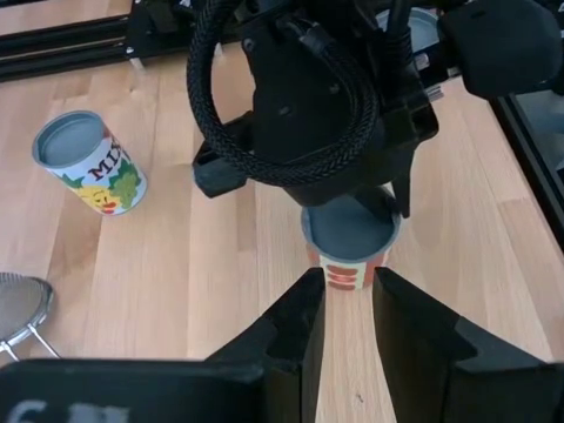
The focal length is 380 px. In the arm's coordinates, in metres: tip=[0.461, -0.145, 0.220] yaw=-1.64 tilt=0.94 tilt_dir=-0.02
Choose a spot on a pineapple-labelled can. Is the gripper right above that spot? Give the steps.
Pineapple-labelled can: at (79, 153)
Spot straight below the gripper: (345, 388)
Error right in the image ≈ -0.221 m
Error up in the image ≈ 0.180 m
Image right, in the arm's axes = (cos(yaw), sin(yaw)) = (cos(-1.64), sin(-1.64)) = (-0.069, -0.998)
Image up, in the arm's axes = (-sin(yaw), cos(yaw)) = (0.998, -0.069)
Move = error right × image right + error up × image up = -0.221 × (-0.069, -0.998) + 0.180 × (0.998, -0.069) = (0.195, 0.208) m
Goal = tip + move = (0.461, -0.145) + (0.195, 0.208) = (0.656, 0.063) m
Distance to move = √(0.195² + 0.208²) = 0.285 m
Lined up (within 0.02 m)? 0.285 ≥ 0.02, so no
